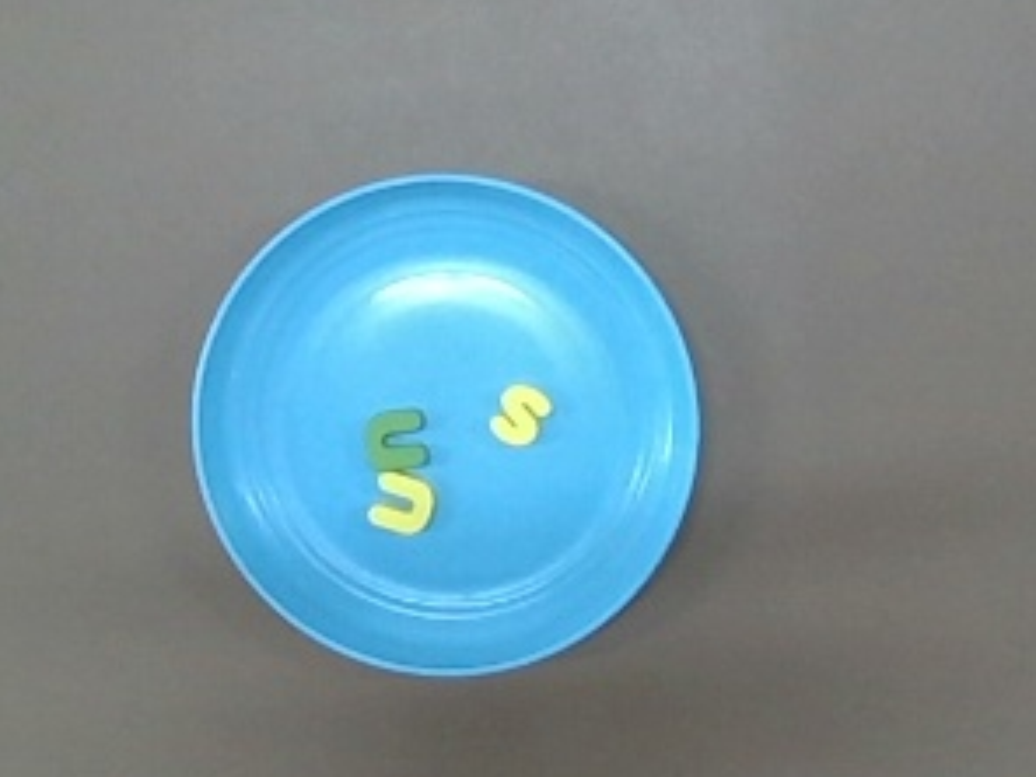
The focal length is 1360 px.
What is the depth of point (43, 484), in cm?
56.2
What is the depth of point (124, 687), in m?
0.57
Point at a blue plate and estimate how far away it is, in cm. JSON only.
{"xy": [456, 544], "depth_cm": 55.2}
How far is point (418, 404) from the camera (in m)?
0.55
